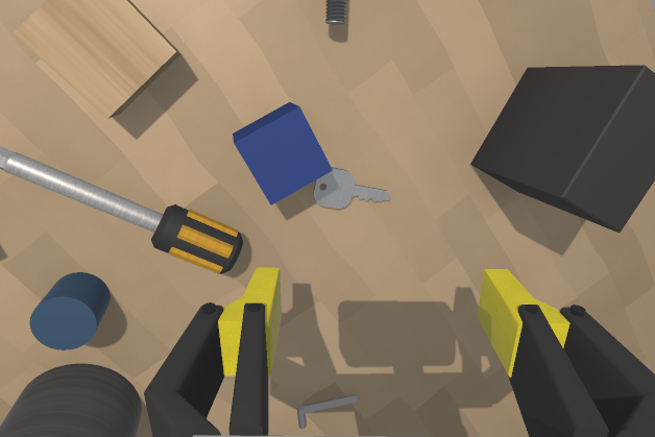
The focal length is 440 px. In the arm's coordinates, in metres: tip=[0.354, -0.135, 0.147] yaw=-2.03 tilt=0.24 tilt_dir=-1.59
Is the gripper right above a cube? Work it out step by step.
Cube: pixel (282, 152)
Where the gripper would land: (334, 228)
Error right in the image: about -0.033 m
Error up in the image: about 0.052 m
Image right, in the arm's axes = (cos(yaw), sin(yaw)) = (cos(-2.03), sin(-2.03)) = (-0.443, -0.896)
Image up, in the arm's axes = (-sin(yaw), cos(yaw)) = (0.896, -0.443)
Move = error right * image right + error up * image up = -0.033 * (-0.443, -0.896) + 0.052 * (0.896, -0.443) = (0.061, 0.007) m
New position = tip + move = (0.354, -0.135) + (0.061, 0.007) = (0.415, -0.128) m
Distance to move = sqrt(0.061^2 + 0.007^2) = 0.061 m
Lined up (within 0.02 m)? 0.061 >= 0.02, so no
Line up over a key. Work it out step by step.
Key: pixel (343, 190)
Where the gripper would land: (334, 228)
Error right in the image: about 0.004 m
Error up in the image: about 0.024 m
Image right, in the arm's axes = (cos(yaw), sin(yaw)) = (cos(-2.03), sin(-2.03)) = (-0.443, -0.896)
Image up, in the arm's axes = (-sin(yaw), cos(yaw)) = (0.896, -0.443)
Move = error right * image right + error up * image up = 0.004 * (-0.443, -0.896) + 0.024 * (0.896, -0.443) = (0.020, -0.014) m
New position = tip + move = (0.354, -0.135) + (0.020, -0.014) = (0.374, -0.149) m
Distance to move = sqrt(0.020^2 + (-0.014)^2) = 0.024 m
Lined up already (within 0.02 m)? 0.024 >= 0.02, so no
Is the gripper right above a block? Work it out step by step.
Block: pixel (97, 41)
Where the gripper would land: (334, 228)
Error right in the image: about -0.107 m
Error up in the image: about 0.098 m
Image right, in the arm's axes = (cos(yaw), sin(yaw)) = (cos(-2.03), sin(-2.03)) = (-0.443, -0.896)
Image up, in the arm's axes = (-sin(yaw), cos(yaw)) = (0.896, -0.443)
Move = error right * image right + error up * image up = -0.107 * (-0.443, -0.896) + 0.098 * (0.896, -0.443) = (0.135, 0.052) m
New position = tip + move = (0.354, -0.135) + (0.135, 0.052) = (0.489, -0.083) m
Distance to move = sqrt(0.135^2 + 0.052^2) = 0.145 m
Lined up (within 0.02 m)? 0.145 >= 0.02, so no
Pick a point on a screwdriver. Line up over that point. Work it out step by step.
Screwdriver: pixel (168, 227)
Where the gripper would land: (334, 228)
Error right in the image: about -0.088 m
Error up in the image: about 0.015 m
Image right, in the arm's axes = (cos(yaw), sin(yaw)) = (cos(-2.03), sin(-2.03)) = (-0.443, -0.896)
Image up, in the arm's axes = (-sin(yaw), cos(yaw)) = (0.896, -0.443)
Move = error right * image right + error up * image up = -0.088 * (-0.443, -0.896) + 0.015 * (0.896, -0.443) = (0.052, 0.072) m
New position = tip + move = (0.354, -0.135) + (0.052, 0.072) = (0.406, -0.063) m
Distance to move = sqrt(0.052^2 + 0.072^2) = 0.089 m
Lined up already (within 0.02 m)? 0.089 >= 0.02, so no
